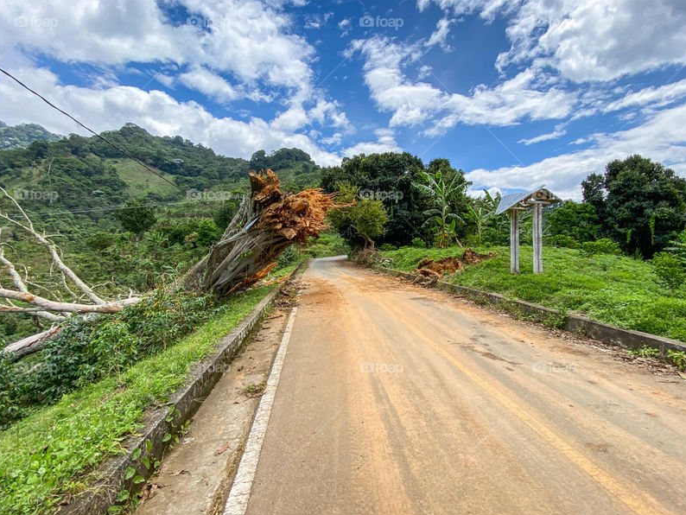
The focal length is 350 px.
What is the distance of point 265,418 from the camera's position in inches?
132

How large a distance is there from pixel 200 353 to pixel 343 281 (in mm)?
10486

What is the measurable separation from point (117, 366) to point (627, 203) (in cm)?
2890

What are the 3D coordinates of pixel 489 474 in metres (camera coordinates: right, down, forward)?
(1.00, 1.48, 2.33)

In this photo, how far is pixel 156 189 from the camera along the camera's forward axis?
54.2 meters

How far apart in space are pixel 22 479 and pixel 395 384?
3005mm

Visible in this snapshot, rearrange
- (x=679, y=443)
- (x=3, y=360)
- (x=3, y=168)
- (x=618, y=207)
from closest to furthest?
(x=679, y=443), (x=3, y=360), (x=618, y=207), (x=3, y=168)

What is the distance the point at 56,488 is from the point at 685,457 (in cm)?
412

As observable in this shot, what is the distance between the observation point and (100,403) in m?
3.48

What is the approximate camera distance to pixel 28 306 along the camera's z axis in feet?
26.4

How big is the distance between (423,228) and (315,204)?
18638 mm

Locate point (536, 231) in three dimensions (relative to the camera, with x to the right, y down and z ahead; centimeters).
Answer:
(523, -71, 893)

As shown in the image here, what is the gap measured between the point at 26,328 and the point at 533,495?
16253mm

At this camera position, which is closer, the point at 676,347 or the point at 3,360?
the point at 676,347

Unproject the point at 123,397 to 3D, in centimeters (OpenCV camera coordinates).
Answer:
(-200, 128, 334)

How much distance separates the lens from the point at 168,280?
1046 centimetres

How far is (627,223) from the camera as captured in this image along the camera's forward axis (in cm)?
2261

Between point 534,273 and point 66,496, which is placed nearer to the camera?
point 66,496

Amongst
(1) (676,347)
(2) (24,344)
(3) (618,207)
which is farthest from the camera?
(3) (618,207)

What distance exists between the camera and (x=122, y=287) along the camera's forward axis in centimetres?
1379

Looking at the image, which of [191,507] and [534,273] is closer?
[191,507]

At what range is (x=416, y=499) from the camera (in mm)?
2162

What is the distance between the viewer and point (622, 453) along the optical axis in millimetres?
2467
